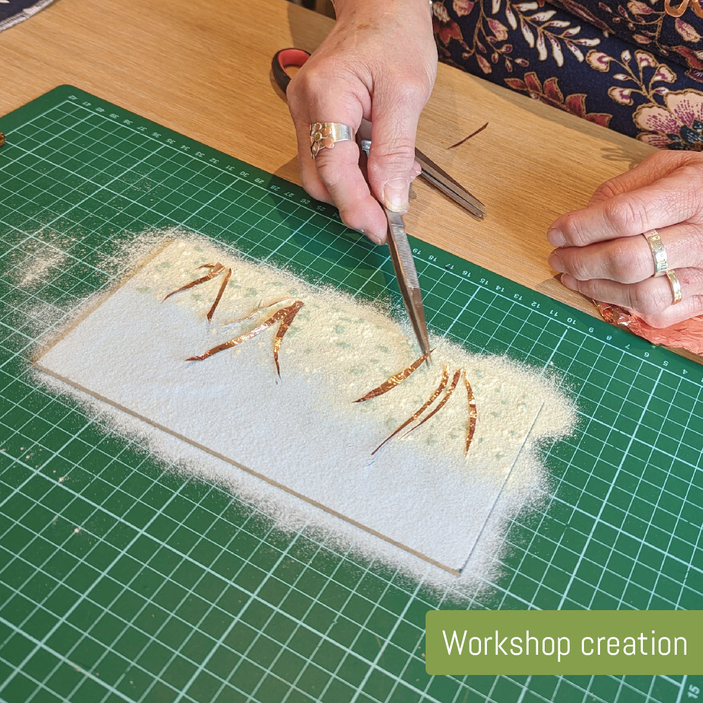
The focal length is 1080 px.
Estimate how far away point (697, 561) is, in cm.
44.8
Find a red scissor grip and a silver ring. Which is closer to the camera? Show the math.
Red scissor grip: at (286, 62), depth ≈ 61.6 cm
Silver ring: at (657, 252), depth ≈ 49.5 cm
Comparison: 49.5 < 61.6
Answer: silver ring
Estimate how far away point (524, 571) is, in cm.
43.5
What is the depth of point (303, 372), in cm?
47.5
